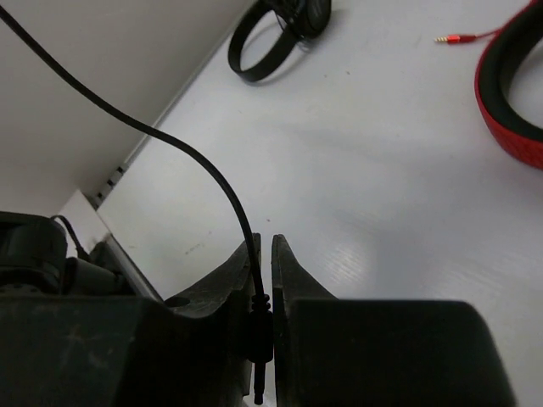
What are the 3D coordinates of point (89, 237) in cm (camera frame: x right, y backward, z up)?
(-29.1, -50.7, -5.7)

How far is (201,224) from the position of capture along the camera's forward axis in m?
0.389

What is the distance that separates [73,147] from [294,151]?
437 millimetres

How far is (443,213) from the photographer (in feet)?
0.816

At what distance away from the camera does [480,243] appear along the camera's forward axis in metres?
0.226

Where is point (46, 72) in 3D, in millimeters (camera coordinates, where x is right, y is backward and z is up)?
(-369, -522, 204)

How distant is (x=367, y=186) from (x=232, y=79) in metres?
0.324

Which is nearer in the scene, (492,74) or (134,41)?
(492,74)

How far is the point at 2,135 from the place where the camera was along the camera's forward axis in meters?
0.515

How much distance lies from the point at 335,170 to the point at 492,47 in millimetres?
157

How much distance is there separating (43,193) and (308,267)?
530 mm

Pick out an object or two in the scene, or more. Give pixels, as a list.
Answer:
- thin dark cable [172,140]

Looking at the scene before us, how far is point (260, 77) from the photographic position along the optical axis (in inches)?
17.81

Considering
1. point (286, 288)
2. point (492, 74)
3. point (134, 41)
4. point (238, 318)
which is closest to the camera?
point (238, 318)

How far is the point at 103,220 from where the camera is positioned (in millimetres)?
519

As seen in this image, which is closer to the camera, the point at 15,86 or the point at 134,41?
the point at 15,86

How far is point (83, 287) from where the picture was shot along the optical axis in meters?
0.355

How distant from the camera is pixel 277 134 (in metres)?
0.398
